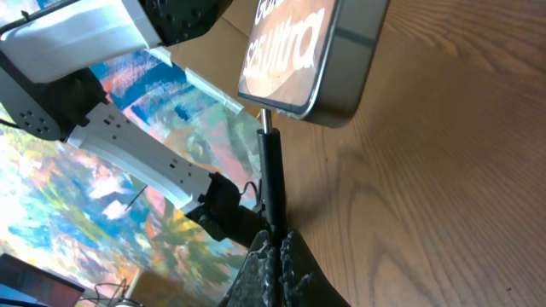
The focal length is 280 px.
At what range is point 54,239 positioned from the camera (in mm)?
1412

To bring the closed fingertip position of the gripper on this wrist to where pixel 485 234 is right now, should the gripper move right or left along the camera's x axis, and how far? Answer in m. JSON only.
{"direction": "right", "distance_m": 0.183}

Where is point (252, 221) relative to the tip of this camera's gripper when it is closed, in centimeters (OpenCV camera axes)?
(-3.3, 8.6, 38.9)

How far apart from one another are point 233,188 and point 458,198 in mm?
320

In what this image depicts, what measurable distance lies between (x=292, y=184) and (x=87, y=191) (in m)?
1.10

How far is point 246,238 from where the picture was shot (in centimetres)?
47.6

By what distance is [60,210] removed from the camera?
1307mm

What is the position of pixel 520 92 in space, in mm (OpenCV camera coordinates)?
(253, -60, 277)

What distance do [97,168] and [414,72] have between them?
4.057ft

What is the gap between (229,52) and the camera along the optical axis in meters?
0.91

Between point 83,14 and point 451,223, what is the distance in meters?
0.41

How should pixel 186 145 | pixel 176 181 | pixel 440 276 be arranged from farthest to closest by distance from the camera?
1. pixel 186 145
2. pixel 176 181
3. pixel 440 276

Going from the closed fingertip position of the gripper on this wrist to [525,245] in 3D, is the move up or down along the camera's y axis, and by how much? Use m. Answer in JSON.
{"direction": "down", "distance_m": 0.036}

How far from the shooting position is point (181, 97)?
100.1 cm

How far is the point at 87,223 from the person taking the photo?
53.25 inches

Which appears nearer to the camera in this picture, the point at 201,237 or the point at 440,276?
the point at 440,276

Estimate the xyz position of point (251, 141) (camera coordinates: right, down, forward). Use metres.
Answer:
(-0.077, -0.039, 1.087)

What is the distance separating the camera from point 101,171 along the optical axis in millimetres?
1190

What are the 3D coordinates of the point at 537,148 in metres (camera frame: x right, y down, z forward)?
(0.230, -0.003, 0.237)

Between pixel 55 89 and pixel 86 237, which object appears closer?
pixel 55 89

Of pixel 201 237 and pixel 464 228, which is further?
pixel 201 237

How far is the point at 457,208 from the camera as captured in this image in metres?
0.27

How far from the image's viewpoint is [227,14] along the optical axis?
2.771 feet

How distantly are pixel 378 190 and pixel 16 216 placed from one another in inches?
66.86

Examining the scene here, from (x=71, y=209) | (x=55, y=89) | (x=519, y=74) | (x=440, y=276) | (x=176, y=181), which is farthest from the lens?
(x=71, y=209)

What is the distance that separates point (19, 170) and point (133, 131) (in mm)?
1206

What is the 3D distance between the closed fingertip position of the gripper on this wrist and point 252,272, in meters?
0.03
